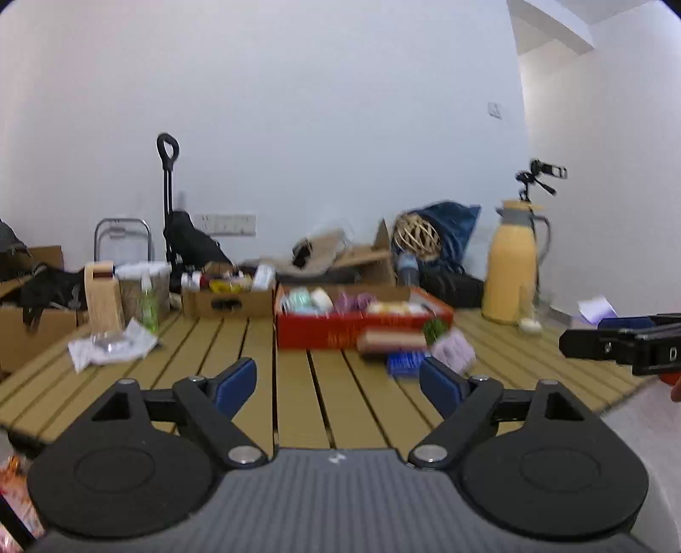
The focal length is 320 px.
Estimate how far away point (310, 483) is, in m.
0.05
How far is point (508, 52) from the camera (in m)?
1.27
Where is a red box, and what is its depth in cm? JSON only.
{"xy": [341, 334], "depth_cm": 53.9}
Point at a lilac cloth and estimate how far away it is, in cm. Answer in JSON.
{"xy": [453, 351], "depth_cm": 44.0}
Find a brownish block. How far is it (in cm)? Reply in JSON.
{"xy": [391, 340], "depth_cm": 48.0}
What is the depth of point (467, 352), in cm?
45.0
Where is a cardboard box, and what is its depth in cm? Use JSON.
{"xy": [230, 302], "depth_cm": 67.6}
